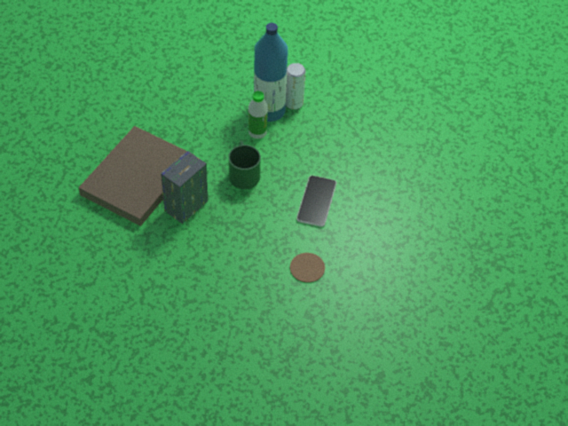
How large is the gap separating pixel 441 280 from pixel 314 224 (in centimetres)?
35.0

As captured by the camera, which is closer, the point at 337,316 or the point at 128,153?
the point at 337,316

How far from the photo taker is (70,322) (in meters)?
2.533

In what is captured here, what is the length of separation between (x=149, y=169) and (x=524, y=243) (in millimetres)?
981

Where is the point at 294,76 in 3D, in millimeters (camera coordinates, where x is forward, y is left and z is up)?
(2859, -27, 364)

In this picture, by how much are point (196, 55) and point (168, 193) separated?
23.05 inches

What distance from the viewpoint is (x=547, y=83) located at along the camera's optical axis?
3055 mm

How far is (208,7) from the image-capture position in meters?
3.202

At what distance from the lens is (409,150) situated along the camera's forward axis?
113.72 inches

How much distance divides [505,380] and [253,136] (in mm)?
939

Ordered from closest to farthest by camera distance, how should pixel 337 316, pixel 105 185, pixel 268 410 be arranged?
pixel 268 410, pixel 337 316, pixel 105 185

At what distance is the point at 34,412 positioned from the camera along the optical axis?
2.391 m

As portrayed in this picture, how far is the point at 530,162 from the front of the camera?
9.434 ft

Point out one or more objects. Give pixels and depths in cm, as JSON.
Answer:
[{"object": "bottle", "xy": [257, 115], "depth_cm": 282.3}, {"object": "mug", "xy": [244, 166], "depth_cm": 283.2}]

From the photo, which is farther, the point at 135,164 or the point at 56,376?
the point at 135,164

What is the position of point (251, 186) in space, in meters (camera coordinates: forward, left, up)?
(2.789, 0.084, 0.068)

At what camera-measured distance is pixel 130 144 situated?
282.7 centimetres

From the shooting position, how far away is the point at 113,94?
9.769ft
